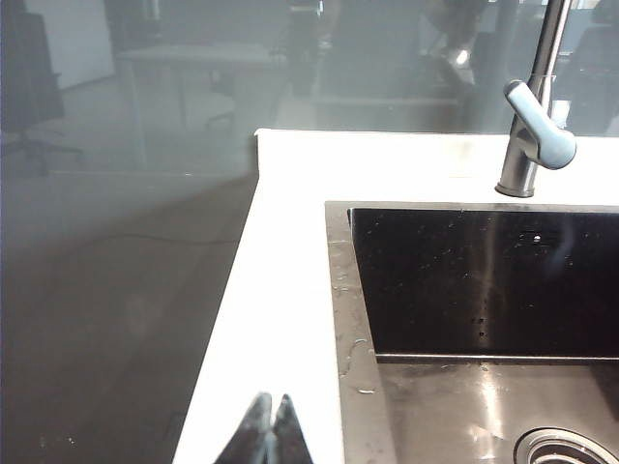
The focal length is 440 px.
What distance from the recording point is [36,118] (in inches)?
23.34

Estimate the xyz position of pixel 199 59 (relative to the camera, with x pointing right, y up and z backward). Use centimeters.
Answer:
(-15.1, 22.3, -56.5)

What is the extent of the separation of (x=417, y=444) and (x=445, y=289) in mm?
173

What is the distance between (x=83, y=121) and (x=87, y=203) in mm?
121

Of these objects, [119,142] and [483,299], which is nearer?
[483,299]

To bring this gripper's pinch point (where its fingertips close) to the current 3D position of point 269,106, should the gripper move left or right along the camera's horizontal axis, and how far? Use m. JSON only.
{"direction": "left", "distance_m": 0.056}

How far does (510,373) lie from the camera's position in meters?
0.550

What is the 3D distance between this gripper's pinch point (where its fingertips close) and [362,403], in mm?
139

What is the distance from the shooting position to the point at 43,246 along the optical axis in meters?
0.679

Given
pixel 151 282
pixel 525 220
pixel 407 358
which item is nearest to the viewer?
pixel 525 220

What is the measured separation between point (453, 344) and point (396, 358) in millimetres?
74

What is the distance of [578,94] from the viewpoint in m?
0.598

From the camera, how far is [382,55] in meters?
0.568

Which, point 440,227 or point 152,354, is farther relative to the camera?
point 152,354

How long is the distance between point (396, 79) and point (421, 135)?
0.268ft

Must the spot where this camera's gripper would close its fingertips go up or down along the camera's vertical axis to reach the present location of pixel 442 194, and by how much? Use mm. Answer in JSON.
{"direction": "up", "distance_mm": 86}

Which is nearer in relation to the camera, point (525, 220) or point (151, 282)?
point (525, 220)

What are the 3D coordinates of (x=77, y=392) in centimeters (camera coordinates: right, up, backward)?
(-44.0, -29.3, -80.9)

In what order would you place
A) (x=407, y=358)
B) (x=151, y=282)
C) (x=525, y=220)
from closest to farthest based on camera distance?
(x=525, y=220)
(x=407, y=358)
(x=151, y=282)

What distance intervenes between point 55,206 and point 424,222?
1.738 ft

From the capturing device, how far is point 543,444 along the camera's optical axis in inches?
17.83

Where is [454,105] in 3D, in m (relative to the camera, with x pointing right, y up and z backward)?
(0.184, 0.172, -0.595)

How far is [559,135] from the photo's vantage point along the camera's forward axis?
471 mm

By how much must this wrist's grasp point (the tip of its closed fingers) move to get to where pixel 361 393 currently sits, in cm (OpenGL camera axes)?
(3.2, -4.5, -13.3)

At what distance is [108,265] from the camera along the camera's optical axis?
0.693m

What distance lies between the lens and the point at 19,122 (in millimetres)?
594

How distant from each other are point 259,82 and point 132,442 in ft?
2.408
